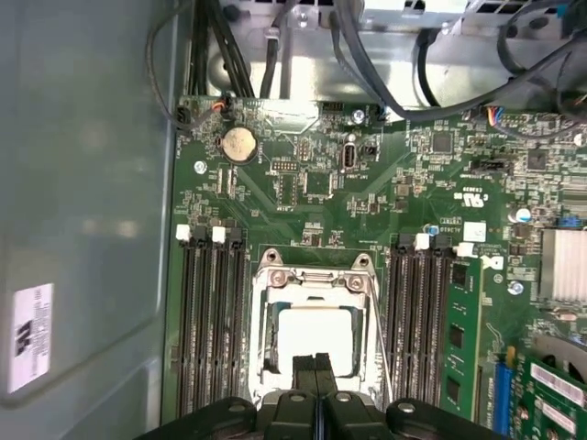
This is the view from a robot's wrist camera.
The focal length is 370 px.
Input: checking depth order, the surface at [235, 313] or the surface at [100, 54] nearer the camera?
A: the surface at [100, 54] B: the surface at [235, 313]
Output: A
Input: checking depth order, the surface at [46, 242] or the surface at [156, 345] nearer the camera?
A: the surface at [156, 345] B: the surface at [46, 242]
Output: B
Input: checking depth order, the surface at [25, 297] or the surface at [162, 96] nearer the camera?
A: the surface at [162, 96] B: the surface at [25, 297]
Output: B
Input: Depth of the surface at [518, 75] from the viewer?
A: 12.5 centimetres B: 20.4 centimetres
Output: B
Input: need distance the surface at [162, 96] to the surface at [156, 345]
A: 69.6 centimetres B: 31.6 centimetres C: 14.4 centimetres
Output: C
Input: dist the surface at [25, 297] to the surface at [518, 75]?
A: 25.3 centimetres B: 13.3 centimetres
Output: A
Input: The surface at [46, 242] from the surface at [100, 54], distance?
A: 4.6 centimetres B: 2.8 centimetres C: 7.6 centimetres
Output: C
